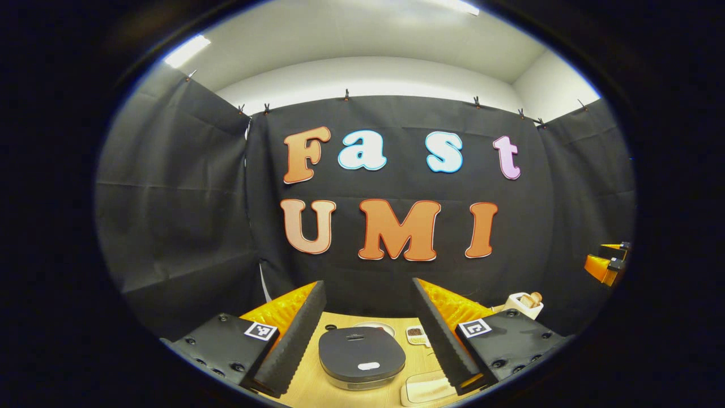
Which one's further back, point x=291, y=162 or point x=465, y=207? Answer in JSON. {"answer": "point x=291, y=162"}
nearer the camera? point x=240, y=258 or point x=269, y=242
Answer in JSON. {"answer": "point x=240, y=258"}
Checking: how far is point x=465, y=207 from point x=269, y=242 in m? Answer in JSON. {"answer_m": 1.095}
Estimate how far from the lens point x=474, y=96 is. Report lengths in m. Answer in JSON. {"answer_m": 0.827}
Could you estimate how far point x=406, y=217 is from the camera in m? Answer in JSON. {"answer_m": 0.810}
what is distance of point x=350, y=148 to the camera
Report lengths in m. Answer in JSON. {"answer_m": 0.878}
